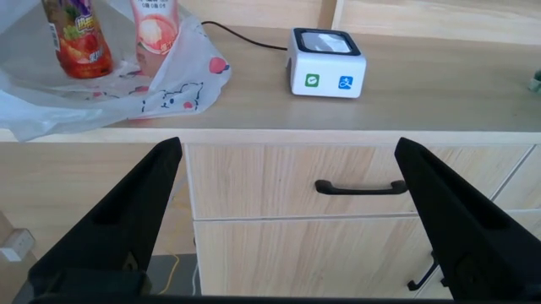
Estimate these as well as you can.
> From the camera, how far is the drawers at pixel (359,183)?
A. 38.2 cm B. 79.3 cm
A
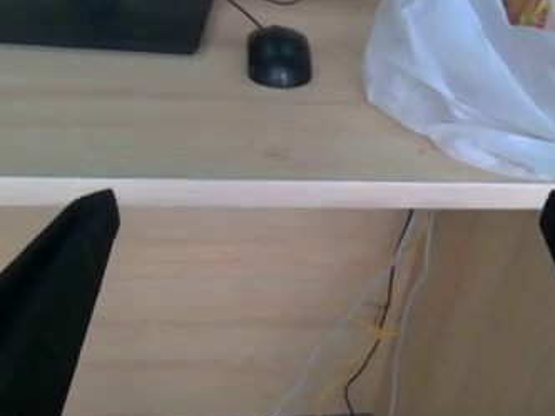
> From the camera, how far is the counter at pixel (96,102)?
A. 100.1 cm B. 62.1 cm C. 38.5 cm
C
